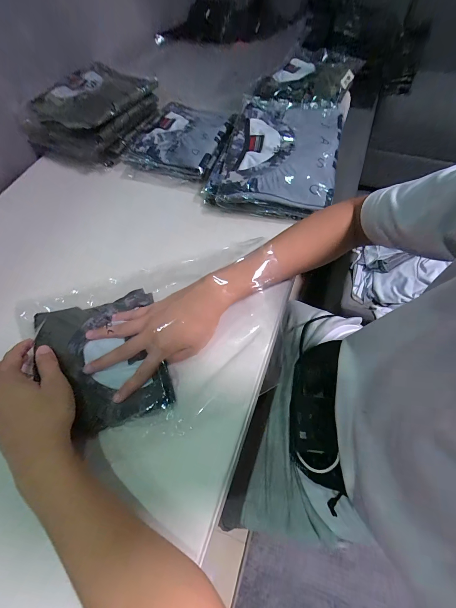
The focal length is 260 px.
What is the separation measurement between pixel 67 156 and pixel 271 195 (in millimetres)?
439

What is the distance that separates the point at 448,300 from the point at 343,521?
0.386m

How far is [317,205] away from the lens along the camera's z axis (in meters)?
0.450

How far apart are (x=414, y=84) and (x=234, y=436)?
175.3cm

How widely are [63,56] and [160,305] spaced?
0.659 m

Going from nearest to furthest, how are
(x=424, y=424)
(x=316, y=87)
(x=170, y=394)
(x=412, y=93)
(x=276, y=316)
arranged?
(x=424, y=424) → (x=170, y=394) → (x=276, y=316) → (x=316, y=87) → (x=412, y=93)

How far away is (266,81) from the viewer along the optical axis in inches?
21.90

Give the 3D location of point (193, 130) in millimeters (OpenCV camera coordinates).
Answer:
(-72, -356, 546)

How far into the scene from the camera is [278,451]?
47.4 cm

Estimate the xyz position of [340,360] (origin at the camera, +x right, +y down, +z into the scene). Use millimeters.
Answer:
(181, 92, 421)

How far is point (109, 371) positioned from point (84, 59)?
0.701 meters

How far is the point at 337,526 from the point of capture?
1.374 ft

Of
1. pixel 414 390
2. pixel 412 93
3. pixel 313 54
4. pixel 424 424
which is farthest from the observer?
pixel 412 93

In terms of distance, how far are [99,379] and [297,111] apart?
0.609 meters

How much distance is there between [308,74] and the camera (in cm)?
56.9

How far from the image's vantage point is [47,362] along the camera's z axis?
31.7cm

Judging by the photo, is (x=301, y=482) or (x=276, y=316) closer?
(x=276, y=316)

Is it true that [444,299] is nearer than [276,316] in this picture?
Yes

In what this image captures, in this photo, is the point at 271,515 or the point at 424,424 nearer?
the point at 424,424

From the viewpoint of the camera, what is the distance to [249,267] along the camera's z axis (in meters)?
0.350

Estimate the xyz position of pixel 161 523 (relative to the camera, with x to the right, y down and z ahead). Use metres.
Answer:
(-0.071, 0.236, 0.279)

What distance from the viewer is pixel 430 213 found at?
0.272 metres

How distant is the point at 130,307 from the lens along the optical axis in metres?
0.385
